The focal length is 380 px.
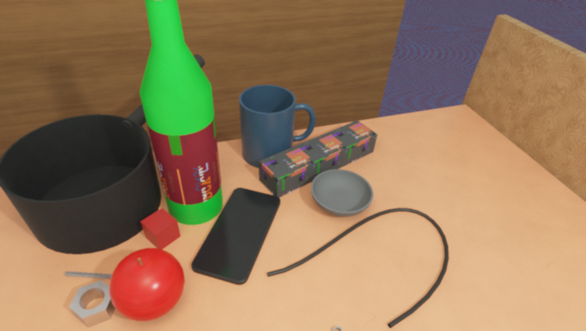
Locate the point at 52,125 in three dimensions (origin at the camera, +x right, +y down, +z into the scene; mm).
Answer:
(-323, -53, 507)

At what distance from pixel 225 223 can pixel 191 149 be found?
0.408 ft

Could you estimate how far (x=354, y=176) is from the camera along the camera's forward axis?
22.34 inches

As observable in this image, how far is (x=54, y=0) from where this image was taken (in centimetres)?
70.2

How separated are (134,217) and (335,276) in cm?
26.1

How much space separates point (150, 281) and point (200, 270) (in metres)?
0.083

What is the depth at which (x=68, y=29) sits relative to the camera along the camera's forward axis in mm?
741

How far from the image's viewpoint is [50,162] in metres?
0.526

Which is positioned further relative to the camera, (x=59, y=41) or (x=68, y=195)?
(x=59, y=41)

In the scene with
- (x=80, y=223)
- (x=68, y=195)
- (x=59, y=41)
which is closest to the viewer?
(x=80, y=223)

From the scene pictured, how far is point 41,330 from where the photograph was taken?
0.393 m

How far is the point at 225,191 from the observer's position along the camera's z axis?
0.560 m

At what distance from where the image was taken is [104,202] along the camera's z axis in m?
0.427

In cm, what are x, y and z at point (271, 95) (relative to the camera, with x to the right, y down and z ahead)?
(-3.5, -11.2, 60.6)

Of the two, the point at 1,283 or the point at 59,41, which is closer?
the point at 1,283

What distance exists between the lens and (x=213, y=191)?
49.1cm

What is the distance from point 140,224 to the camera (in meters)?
0.490

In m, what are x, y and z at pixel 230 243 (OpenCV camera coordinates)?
(-0.079, 0.099, 0.479)

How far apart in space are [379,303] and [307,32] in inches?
26.54

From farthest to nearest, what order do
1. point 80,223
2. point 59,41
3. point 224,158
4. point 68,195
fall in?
point 59,41 → point 224,158 → point 68,195 → point 80,223

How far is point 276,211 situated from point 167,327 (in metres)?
0.198

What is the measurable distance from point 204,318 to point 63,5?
0.651m
